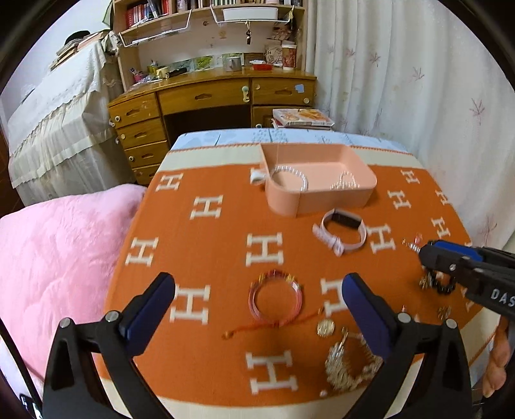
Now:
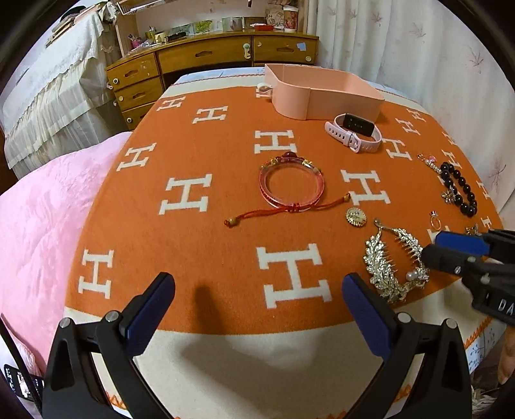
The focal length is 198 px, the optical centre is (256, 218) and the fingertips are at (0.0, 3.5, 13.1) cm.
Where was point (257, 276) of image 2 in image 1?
[245, 374]
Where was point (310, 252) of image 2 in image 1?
[285, 357]
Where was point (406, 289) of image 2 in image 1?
[358, 380]
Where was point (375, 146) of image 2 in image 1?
[358, 246]
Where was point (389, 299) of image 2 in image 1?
[341, 390]
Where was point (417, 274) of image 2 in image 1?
[370, 369]
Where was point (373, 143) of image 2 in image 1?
[357, 245]
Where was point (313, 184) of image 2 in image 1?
[293, 301]
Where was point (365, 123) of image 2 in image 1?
[352, 219]
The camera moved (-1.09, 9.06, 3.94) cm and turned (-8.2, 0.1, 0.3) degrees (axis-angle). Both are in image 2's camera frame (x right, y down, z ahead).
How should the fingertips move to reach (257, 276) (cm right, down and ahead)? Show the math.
In image 1: (245, 374)
Lens distortion: too large to triangulate
Depth by eye ≈ 13.4 cm
Right of the camera = (x - centre x) * depth / focal length = (257 - 256) * 13.4 / 198 = 0.1 cm
Down from the camera = (y - centre y) * depth / focal length = (276 - 218) * 13.4 / 198 = 3.9 cm
From the fingertips = (right, down, depth) - fingertips = (0.1, 3.9, 13.4) - (0.0, 3.5, 13.1) = (0.1, 0.4, 0.3) cm
Is that point where the fingertips would close? yes
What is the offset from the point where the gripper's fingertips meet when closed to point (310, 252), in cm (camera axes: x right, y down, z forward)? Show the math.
In image 1: (285, 357)
Lens distortion: too large to triangulate
Depth by eye ≈ 14.2 cm
Right of the camera = (x - centre x) * depth / focal length = (310 - 256) * 14.2 / 198 = 3.9 cm
Down from the camera = (y - centre y) * depth / focal length = (252 - 218) * 14.2 / 198 = 2.4 cm
From the fingertips = (right, down, depth) - fingertips = (3.9, 2.4, 14.2) - (0.0, 3.5, 13.1) = (3.9, -1.1, 1.1) cm
Is that point where the fingertips would close? maybe
